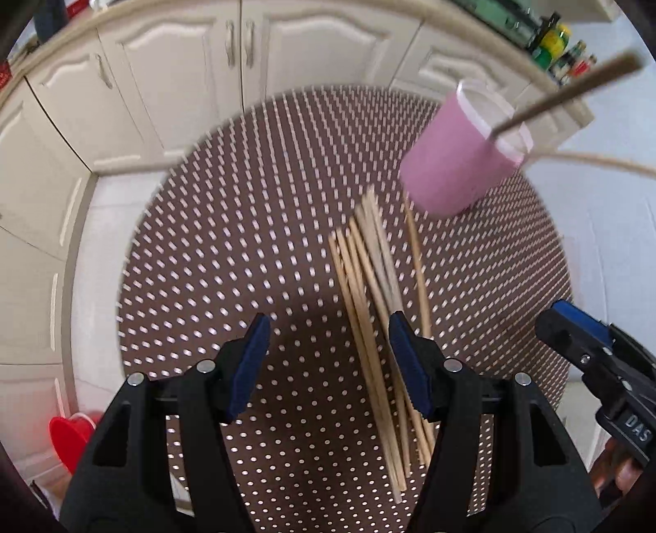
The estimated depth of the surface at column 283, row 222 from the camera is eight inches.
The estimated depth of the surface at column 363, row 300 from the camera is seven inches.
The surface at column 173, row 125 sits twenty-five inches from the camera.
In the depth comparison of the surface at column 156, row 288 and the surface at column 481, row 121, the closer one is the surface at column 481, row 121.
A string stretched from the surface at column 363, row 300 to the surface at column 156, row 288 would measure six inches.
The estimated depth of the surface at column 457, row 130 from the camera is six inches.
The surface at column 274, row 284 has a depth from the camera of seven inches.
